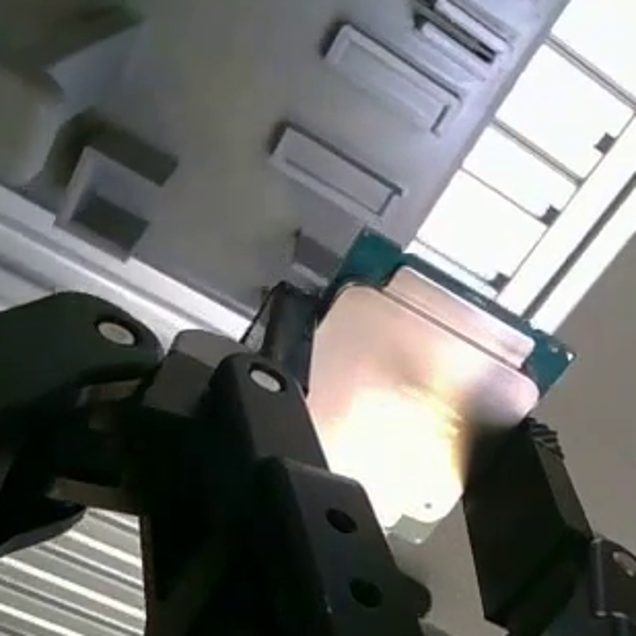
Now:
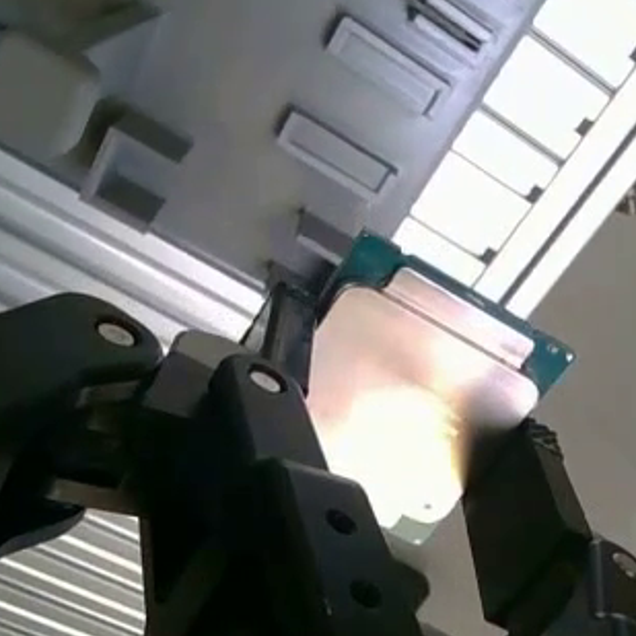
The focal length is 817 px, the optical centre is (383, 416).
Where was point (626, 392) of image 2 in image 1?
[632, 401]
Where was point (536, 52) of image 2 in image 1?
[554, 62]
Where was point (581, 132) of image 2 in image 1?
[602, 150]
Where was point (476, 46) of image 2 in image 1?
[489, 56]
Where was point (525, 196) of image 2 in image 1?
[540, 218]
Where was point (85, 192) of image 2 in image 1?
[61, 216]
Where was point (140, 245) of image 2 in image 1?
[123, 272]
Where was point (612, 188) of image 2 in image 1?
[634, 210]
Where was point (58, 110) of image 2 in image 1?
[16, 136]
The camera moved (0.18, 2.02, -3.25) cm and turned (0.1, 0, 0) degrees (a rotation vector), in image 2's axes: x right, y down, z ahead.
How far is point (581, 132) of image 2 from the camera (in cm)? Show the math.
Same point in image 1: (602, 150)
Lens distortion: small
Corrected for the turn = (602, 150) rotated by (-0.1, 0, 0) degrees = (602, 152)
Shift in x = 602 - 581 = 21 px
Pixels from centre = 602 - 383 = 219 px
Depth = (focal length * move right - pixels from centre * move ahead) / shift = (817 * 0.18 - 219 * (-3.25)) / 21 = (147.06 - (-711.75)) / 21 = 858.81 / 21 = 40.9 cm
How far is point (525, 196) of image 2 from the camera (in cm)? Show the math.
Same point in image 1: (540, 218)
Lens distortion: small
Corrected for the turn = (540, 218) rotated by (-0.1, 0, 0) degrees = (540, 220)
Shift in y = 220 - 196 = 24 px
Pixels from centre = 220 - 416 = -196 px
Depth = (focal length * move down - pixels from centre * move ahead) / shift = (817 * 2.02 - (-196) * (-3.25)) / 24 = (1650.34 - 637) / 24 = 1013.34 / 24 = 42.2 cm
